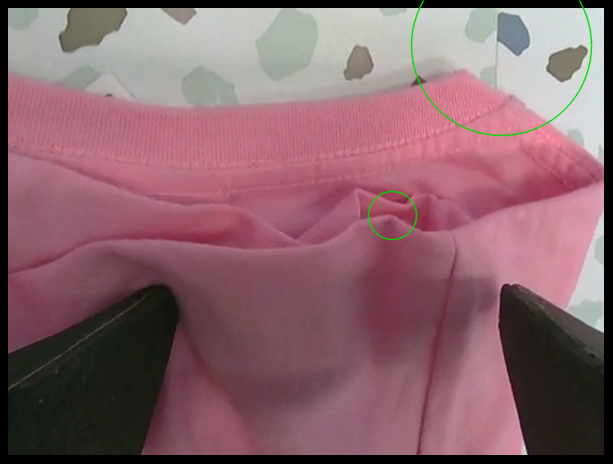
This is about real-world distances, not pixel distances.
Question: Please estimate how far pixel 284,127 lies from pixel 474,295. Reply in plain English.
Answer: The distance from pixel 284,127 to pixel 474,295 is 7.2 centimeters.

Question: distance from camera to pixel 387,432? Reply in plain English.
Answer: From the lens, pixel 387,432 is about 16.0 centimeters away.

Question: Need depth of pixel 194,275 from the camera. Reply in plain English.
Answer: Pixel 194,275 is at a depth of 14.1 centimeters.

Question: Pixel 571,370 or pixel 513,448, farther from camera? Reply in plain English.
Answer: Ranking pixel 571,370 and pixel 513,448 by depth, the farther comes out as pixel 513,448.

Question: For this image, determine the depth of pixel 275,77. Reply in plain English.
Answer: Seen from the camera, pixel 275,77 lies at a depth of 15.6 centimeters.

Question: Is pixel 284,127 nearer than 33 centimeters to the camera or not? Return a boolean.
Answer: true

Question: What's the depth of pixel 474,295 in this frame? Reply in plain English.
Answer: Pixel 474,295 sits 16.0 centimeters from the camera.

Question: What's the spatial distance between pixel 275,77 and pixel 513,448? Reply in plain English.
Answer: Straight-line distance, pixel 275,77 to pixel 513,448: 13.7 centimeters.

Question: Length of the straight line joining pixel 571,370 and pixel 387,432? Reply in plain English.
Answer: Straight-line distance, pixel 571,370 to pixel 387,432: 7.6 centimeters.

